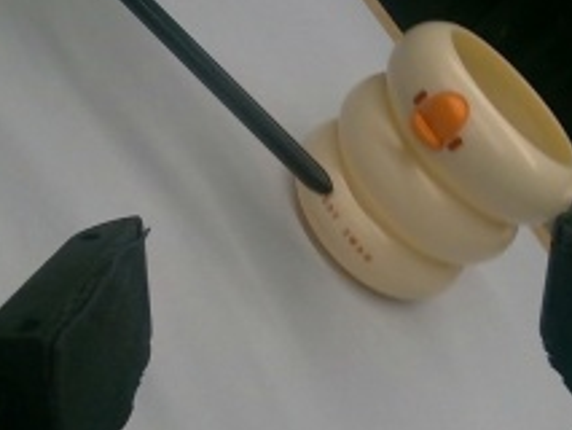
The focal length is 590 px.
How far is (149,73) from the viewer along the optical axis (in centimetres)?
27.0

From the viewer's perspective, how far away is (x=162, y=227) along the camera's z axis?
0.724ft

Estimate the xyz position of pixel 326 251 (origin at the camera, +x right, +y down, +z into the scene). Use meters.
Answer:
(0.019, 0.017, 0.276)

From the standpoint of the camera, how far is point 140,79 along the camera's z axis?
26.5cm

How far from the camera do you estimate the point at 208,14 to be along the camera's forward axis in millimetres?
339

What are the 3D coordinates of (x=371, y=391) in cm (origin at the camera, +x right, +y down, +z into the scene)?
(3.5, 7.2, 23.9)

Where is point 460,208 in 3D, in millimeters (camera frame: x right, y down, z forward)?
(71, -3, 236)

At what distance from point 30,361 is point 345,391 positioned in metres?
0.18

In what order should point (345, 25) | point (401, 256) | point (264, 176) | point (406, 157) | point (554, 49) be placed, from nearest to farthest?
point (406, 157) → point (401, 256) → point (264, 176) → point (345, 25) → point (554, 49)

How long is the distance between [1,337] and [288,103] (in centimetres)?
28.7

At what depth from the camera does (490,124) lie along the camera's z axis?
8.53 inches

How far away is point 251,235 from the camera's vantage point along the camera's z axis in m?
0.25

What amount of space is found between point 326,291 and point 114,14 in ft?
0.54

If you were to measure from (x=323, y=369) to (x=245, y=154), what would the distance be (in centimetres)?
10.9

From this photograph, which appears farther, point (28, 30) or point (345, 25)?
point (345, 25)

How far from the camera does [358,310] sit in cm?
26.6

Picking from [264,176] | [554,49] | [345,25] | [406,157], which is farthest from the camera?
[554,49]

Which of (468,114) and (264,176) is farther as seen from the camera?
(264,176)

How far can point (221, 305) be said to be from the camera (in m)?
0.22

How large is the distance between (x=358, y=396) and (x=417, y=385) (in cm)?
4.1

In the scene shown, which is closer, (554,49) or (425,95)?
(425,95)

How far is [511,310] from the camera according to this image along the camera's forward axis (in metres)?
0.36

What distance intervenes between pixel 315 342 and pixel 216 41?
181 millimetres
